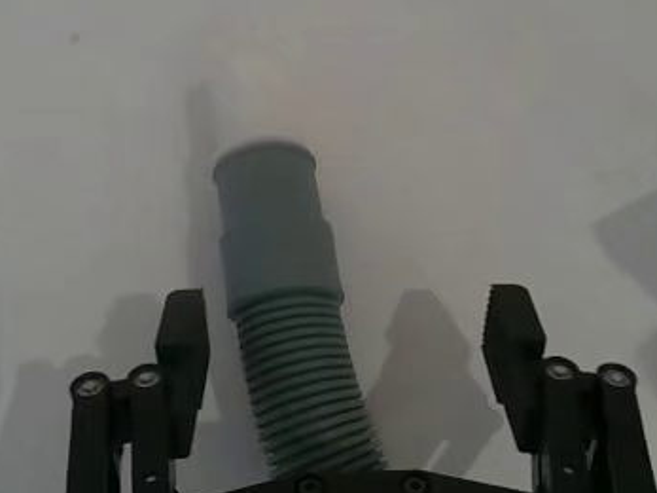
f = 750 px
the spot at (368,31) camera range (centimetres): 21.3
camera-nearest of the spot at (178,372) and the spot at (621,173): spot at (178,372)
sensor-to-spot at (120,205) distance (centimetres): 18.9
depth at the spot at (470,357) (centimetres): 18.3
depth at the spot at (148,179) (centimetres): 19.2
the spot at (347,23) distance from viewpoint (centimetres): 21.4
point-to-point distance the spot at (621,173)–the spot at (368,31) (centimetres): 8.1
